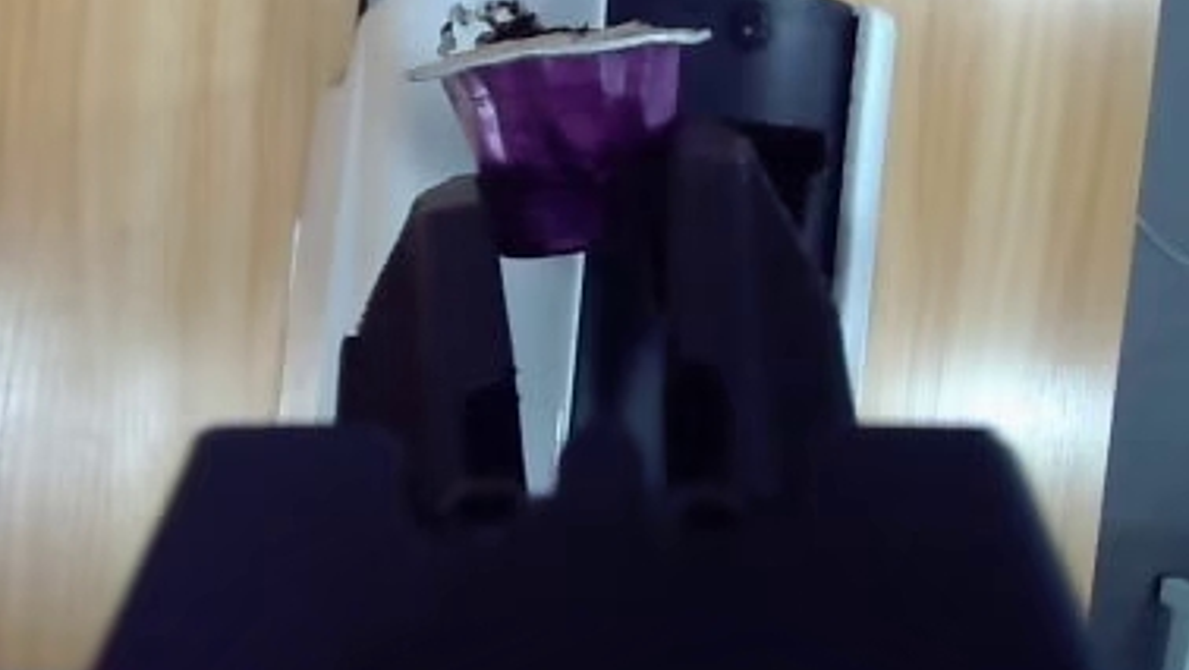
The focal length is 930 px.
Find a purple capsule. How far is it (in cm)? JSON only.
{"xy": [567, 124], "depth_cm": 11.3}
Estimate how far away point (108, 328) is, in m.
0.320
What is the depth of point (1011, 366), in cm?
47.0
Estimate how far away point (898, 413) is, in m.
0.447
